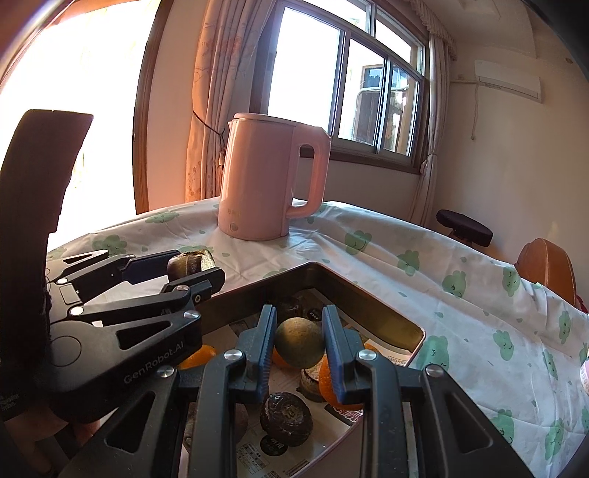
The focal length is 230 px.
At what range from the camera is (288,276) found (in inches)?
9.38

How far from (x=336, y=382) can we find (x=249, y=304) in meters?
0.158

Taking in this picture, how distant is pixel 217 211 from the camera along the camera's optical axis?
444mm

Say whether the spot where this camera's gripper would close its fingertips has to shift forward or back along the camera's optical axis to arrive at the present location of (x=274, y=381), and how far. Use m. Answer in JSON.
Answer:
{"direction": "forward", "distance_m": 0.035}

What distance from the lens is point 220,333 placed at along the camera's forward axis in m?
0.200

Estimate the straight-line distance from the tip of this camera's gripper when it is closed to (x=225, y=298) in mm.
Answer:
90

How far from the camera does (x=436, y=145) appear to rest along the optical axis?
172.7cm

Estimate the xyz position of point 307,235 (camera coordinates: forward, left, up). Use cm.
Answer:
(41.5, -2.0, 3.4)

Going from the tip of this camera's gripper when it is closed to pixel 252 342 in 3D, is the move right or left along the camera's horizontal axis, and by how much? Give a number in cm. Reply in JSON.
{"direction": "left", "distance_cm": 2.0}

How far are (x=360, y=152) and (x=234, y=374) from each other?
1694 millimetres

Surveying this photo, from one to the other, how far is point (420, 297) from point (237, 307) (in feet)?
0.801

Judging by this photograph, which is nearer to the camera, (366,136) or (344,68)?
(344,68)

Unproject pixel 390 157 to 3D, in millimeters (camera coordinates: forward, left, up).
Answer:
(1723, -809, 831)

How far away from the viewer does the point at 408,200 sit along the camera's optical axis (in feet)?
6.705

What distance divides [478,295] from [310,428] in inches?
13.13

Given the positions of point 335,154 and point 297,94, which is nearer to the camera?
point 297,94

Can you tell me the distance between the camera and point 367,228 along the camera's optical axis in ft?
1.297

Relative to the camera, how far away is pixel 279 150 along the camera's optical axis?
333 millimetres

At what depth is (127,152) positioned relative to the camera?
2.355ft

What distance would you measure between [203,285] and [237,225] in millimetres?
260

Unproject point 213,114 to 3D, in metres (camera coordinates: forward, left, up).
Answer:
(0.747, 0.339, 0.567)

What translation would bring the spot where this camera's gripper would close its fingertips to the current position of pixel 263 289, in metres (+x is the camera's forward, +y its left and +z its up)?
(0.091, 0.034, 0.001)

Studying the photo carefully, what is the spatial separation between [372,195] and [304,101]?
91.7 centimetres

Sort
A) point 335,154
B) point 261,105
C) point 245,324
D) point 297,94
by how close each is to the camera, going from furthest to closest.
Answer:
point 335,154, point 297,94, point 261,105, point 245,324

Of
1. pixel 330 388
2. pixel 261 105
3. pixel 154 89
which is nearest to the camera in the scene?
pixel 330 388

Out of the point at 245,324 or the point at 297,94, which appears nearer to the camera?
the point at 245,324

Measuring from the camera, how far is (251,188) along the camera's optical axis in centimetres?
35.7
